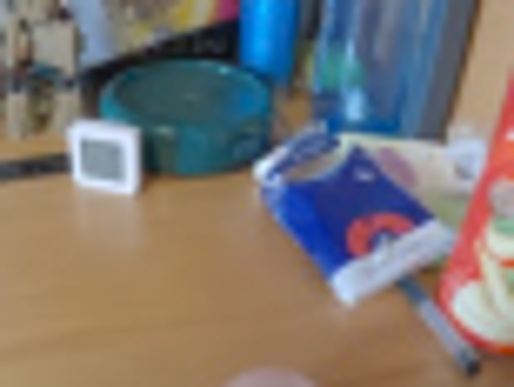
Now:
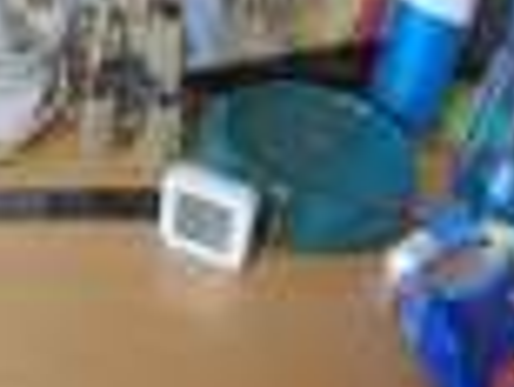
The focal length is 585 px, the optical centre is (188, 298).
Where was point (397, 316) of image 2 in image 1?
[268, 210]
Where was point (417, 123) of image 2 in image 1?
[276, 75]
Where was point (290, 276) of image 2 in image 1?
[180, 196]
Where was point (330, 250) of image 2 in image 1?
[208, 171]
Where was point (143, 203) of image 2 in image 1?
[59, 163]
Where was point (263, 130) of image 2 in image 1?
[146, 94]
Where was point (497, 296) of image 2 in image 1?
[344, 176]
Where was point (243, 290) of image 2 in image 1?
[143, 210]
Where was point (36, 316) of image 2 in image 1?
out of view
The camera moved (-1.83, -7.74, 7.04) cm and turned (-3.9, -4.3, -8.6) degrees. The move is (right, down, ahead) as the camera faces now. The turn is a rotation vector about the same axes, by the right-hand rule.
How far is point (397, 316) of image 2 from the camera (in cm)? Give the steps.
Same point in image 1: (268, 210)
Lens distortion: too large to triangulate
Depth by eye: about 27.5 cm
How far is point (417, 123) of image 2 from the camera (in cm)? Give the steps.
Same point in image 1: (276, 75)
Lens distortion: too large to triangulate
Depth by eye: about 34.8 cm
